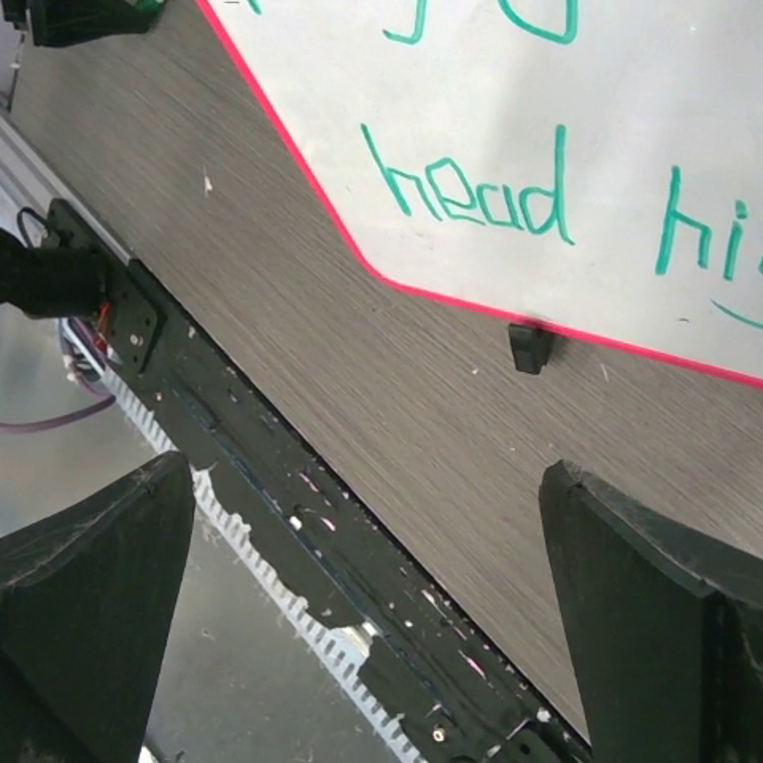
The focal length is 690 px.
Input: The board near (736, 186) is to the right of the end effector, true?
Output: Yes
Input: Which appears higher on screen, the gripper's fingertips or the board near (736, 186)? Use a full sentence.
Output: In the image, the board near (736, 186) appears higher than the gripper's fingertips.
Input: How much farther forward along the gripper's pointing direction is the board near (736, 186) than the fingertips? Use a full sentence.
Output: To be level with the board near (736, 186), the gripper must still advance 0.098 m.
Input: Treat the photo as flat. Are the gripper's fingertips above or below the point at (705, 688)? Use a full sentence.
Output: The gripper's fingertips appear above the point at (705, 688) in the photo.
